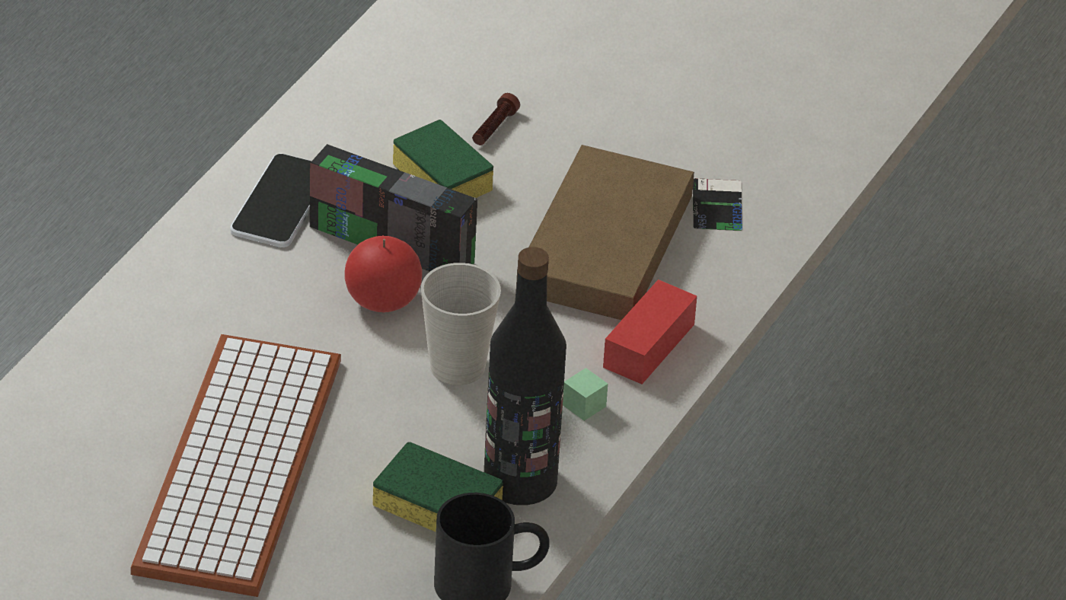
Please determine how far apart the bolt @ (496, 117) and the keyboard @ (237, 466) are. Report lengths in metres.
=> 0.63
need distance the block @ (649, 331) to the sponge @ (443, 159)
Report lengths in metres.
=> 0.36
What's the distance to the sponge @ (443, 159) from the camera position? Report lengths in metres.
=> 4.59
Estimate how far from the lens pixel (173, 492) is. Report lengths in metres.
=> 4.20
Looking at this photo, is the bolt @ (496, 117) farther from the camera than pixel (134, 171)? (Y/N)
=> N
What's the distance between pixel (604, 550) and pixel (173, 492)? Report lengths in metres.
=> 1.09
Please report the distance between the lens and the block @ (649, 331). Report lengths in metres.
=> 4.38
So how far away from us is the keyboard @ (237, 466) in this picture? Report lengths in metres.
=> 4.23
